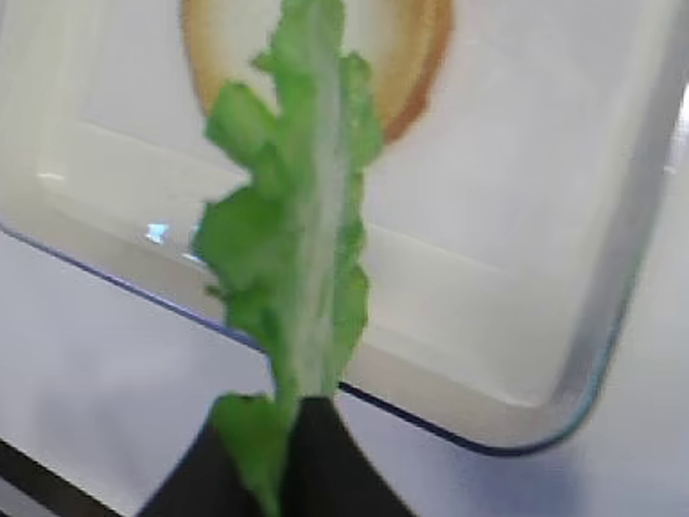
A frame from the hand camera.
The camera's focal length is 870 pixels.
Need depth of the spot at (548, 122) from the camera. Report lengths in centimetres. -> 26.6 centimetres or so.
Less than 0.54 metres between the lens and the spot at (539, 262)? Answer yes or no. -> Yes.
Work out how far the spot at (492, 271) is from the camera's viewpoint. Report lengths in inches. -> Looks like 10.8 inches.
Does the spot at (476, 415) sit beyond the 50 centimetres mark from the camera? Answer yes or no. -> No.
